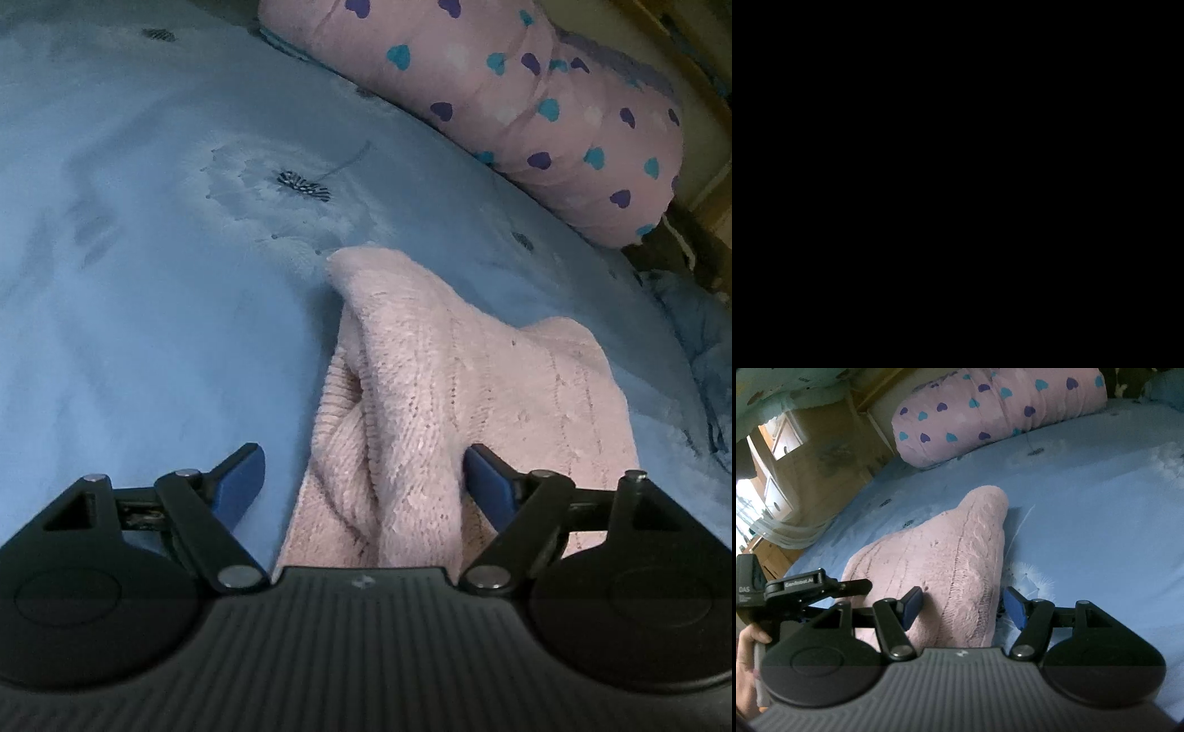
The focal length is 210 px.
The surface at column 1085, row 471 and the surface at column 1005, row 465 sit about 235 mm from each other.
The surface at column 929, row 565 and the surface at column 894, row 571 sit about 44 mm from each other.
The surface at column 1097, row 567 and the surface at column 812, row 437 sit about 1412 mm from each other.
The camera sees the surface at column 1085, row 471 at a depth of 288 mm.
